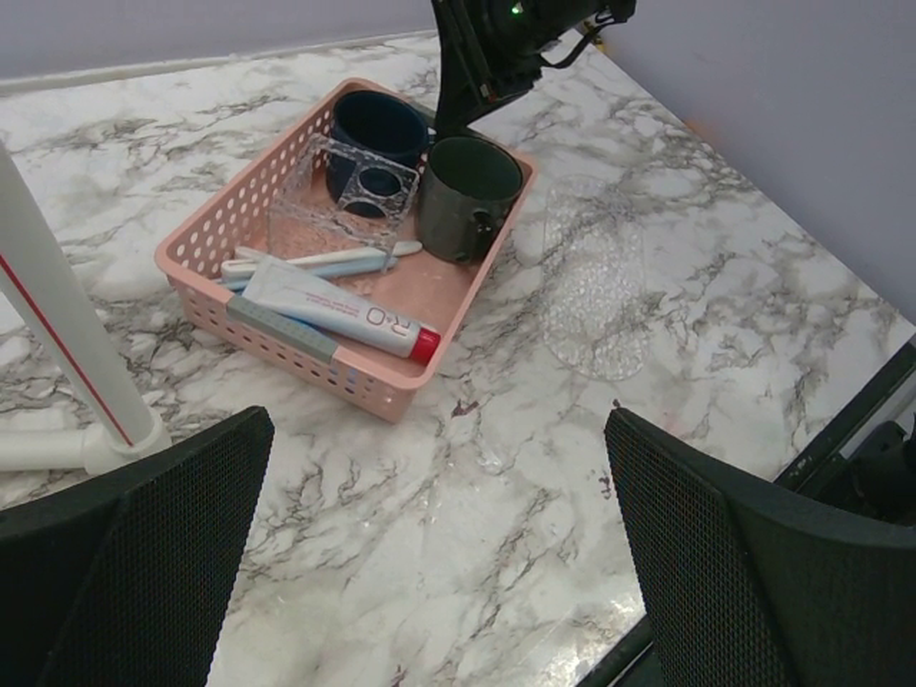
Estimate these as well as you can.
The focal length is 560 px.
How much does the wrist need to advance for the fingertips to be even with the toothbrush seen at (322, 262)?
approx. 0.284 meters
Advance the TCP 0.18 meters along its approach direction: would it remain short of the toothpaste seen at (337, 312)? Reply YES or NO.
YES
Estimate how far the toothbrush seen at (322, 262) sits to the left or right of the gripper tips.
left by 0.113 meters
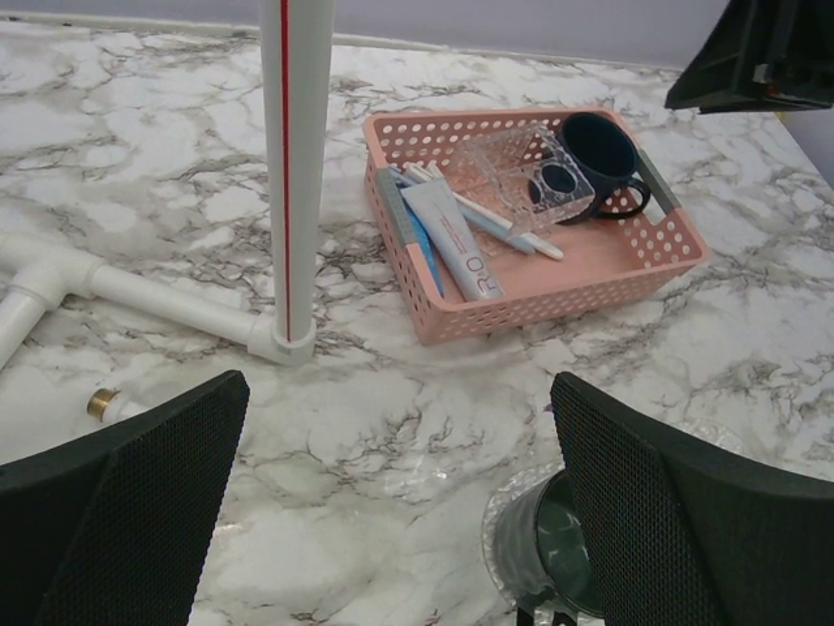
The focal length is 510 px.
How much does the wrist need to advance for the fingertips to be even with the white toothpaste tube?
approx. 0.273 meters
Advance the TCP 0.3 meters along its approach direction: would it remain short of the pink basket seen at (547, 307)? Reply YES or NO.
NO
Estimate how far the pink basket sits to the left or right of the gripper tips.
right by 0.121 meters
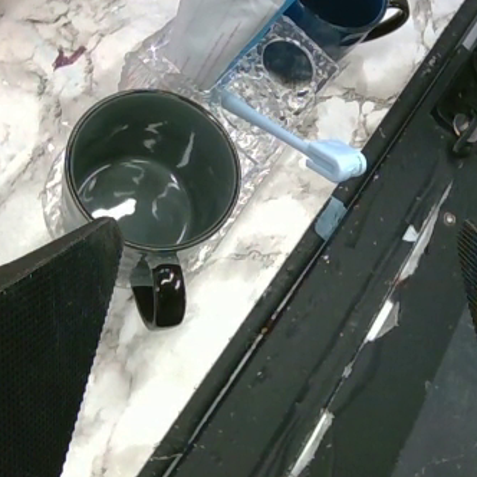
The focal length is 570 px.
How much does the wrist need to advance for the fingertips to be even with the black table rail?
approx. 0.161 meters
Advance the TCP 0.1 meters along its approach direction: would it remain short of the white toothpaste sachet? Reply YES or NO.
YES
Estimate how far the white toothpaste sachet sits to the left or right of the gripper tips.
left by 0.041 meters
